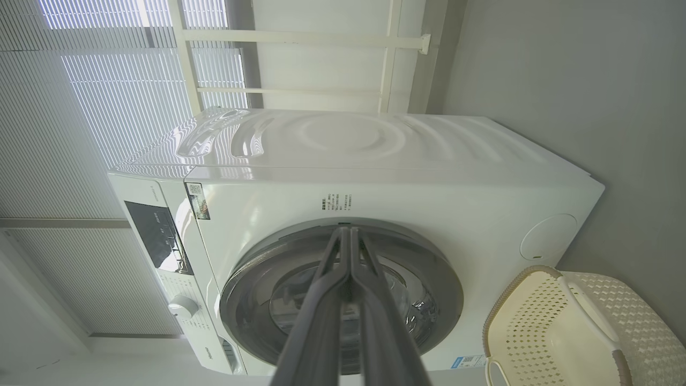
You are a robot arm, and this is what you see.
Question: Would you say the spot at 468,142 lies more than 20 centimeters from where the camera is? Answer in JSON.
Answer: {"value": true}

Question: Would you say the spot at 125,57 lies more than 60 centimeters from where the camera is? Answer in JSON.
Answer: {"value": true}

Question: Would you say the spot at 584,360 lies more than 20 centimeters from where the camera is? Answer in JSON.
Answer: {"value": true}

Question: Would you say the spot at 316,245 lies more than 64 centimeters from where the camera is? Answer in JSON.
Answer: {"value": false}

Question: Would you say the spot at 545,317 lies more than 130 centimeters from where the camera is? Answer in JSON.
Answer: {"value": false}

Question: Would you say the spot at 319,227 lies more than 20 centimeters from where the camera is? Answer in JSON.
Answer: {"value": true}

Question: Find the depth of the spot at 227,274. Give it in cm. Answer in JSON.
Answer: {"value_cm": 49.0}

